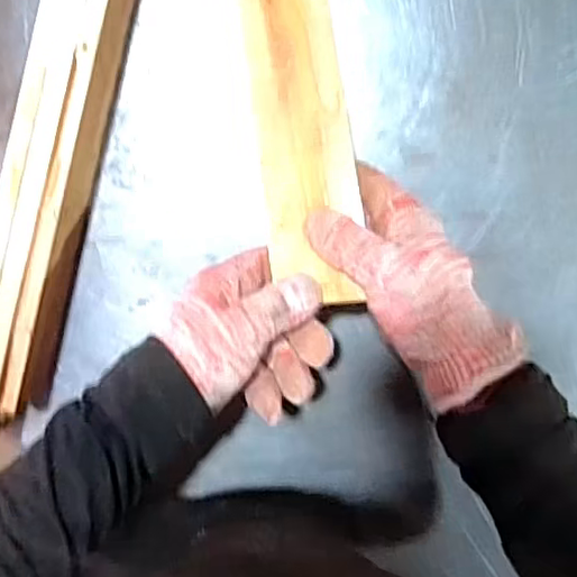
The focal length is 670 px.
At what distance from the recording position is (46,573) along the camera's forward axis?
34.0cm

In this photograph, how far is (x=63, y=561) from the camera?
34.9 centimetres

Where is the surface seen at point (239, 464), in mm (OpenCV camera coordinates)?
(-38, 125, 520)

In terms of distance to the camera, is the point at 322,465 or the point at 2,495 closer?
the point at 2,495

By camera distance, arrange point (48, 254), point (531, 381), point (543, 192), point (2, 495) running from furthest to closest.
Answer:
point (543, 192) > point (48, 254) > point (531, 381) > point (2, 495)

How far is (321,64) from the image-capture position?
1.308ft

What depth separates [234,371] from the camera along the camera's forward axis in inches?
14.62

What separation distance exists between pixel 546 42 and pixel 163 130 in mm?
286

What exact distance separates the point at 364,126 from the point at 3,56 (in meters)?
0.277

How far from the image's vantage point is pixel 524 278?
0.496 metres

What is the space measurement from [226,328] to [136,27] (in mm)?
252

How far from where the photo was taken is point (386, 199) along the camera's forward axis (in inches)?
15.71

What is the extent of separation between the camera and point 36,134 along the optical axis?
427mm

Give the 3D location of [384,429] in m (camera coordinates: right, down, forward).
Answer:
(0.068, 0.098, 0.516)

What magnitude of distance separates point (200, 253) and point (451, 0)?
261 mm

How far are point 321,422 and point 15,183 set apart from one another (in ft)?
0.913

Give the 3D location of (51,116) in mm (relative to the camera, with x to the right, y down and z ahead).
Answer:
(-160, -117, 426)

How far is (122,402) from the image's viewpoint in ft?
1.157

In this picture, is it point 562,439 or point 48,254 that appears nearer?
point 562,439

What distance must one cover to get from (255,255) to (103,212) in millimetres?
151

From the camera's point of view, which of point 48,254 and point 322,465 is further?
point 322,465

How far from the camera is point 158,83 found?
0.481 m

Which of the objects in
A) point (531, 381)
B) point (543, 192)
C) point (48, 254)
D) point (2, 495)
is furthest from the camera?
point (543, 192)
